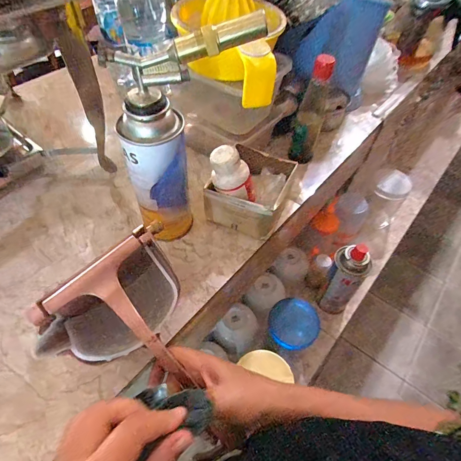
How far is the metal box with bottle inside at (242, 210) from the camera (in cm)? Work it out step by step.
Endpoints: (262, 151), (233, 230)
Real size ≈ 11.4 cm
Apparent size = √((262 − 233)² + (230 − 151)²) = 84 px
Focal length ≈ 320 px
Distance from the camera = focal length × real size ÷ apparent size = 320 × 11.4 ÷ 84 = 43.4 cm
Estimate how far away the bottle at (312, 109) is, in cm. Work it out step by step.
Endpoints: (328, 54), (295, 161)
Real size ≈ 16.5 cm
Apparent size = √((328 − 295)² + (161 − 54)²) = 112 px
Distance from the camera = focal length × real size ÷ apparent size = 320 × 16.5 ÷ 112 = 47.1 cm
